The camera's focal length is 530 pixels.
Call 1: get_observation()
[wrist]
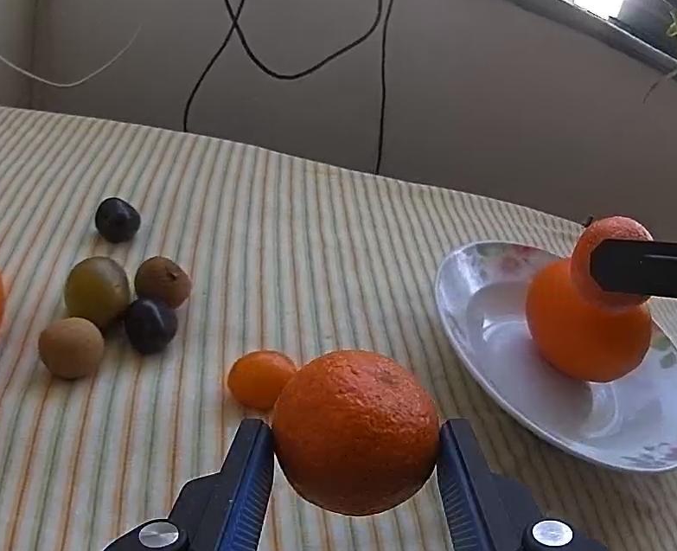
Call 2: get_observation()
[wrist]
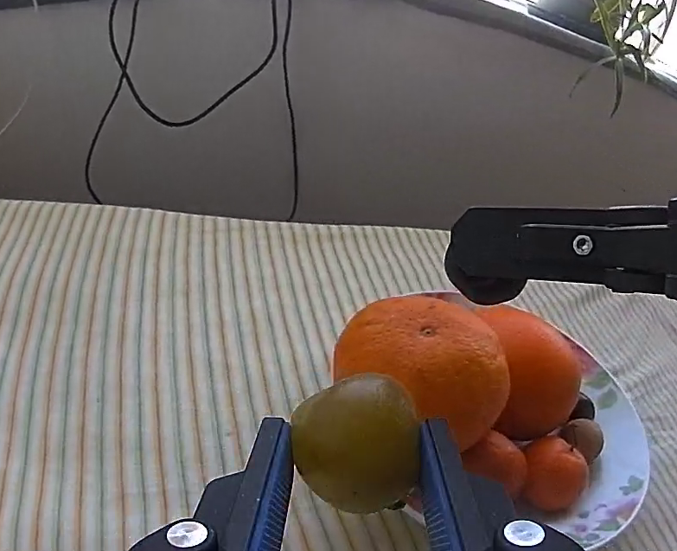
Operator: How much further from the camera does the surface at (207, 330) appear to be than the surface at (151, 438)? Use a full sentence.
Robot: The range offset of the surface at (207, 330) beyond the surface at (151, 438) is 6.4 centimeters.
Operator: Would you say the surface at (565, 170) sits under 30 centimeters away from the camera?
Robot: no
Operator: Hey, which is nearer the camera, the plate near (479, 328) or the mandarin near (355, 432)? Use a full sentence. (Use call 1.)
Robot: Between the plate near (479, 328) and the mandarin near (355, 432), the one more in the foreground is the mandarin.
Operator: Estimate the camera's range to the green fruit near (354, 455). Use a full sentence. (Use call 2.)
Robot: The range from the camera to the green fruit near (354, 455) is 11.6 centimeters.
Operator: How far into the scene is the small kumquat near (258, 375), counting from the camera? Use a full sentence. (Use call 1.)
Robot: Looking through the camera, the small kumquat near (258, 375) is about 20.7 centimeters away.
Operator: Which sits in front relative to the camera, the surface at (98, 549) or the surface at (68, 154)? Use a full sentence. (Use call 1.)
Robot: Looking at the surface at (98, 549) and the surface at (68, 154), the camera sits closer to the surface at (98, 549).
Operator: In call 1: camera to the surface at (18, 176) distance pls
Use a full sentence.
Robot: Relative to the camera, the surface at (18, 176) sits at a depth of 29.1 centimeters.
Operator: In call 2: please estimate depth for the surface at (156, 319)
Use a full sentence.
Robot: The distance between the camera and the surface at (156, 319) comes out to 28.5 centimeters.
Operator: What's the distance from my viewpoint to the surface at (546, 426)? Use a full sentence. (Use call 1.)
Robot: The camera sees the surface at (546, 426) at a depth of 23.9 centimeters.
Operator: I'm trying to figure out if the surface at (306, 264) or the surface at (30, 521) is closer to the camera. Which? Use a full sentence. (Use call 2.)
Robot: When the surface at (306, 264) and the surface at (30, 521) are compared by distance to the camera, the closer is the surface at (30, 521).
